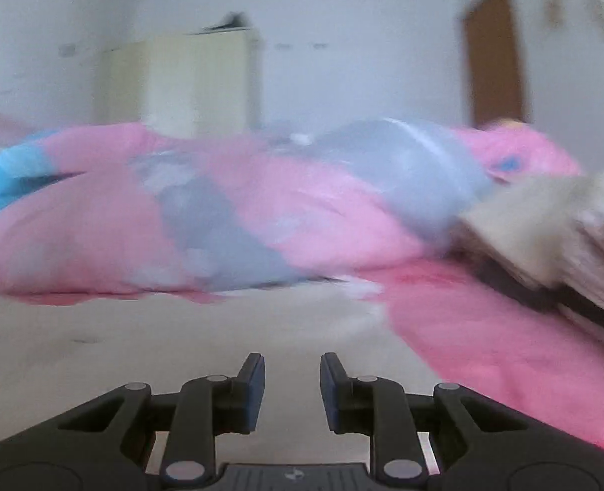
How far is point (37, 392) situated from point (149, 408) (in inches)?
7.02

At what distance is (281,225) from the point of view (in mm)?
559

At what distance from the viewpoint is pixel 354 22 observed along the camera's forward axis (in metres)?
2.474

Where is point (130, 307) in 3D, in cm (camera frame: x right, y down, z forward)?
(-15.1, 5.3, 30.0)

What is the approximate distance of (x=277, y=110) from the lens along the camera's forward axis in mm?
2597

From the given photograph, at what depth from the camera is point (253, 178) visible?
602 millimetres

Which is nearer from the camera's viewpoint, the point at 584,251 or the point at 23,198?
the point at 584,251

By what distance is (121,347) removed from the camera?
24.0 cm

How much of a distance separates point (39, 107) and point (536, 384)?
2.202 meters

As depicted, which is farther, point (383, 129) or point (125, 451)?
point (383, 129)

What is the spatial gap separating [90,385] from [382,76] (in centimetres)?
282.5

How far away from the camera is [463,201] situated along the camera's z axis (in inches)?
24.10

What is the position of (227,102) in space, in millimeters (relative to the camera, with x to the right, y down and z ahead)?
(-469, -918, 2236)

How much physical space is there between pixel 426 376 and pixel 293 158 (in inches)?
18.66

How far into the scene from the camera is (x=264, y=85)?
100.80 inches

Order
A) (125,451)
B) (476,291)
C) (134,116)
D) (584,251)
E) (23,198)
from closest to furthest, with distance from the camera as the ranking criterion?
(125,451), (584,251), (476,291), (23,198), (134,116)

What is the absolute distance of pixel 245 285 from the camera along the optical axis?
52.4 centimetres

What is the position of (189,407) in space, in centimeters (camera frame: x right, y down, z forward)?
(-2.5, 3.5, 7.4)

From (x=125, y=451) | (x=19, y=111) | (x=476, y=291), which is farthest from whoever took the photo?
(x=19, y=111)

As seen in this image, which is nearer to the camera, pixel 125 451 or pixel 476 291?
pixel 125 451

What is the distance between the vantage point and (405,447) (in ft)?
0.200

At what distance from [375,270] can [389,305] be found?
16.0 cm

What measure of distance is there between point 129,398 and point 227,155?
666mm
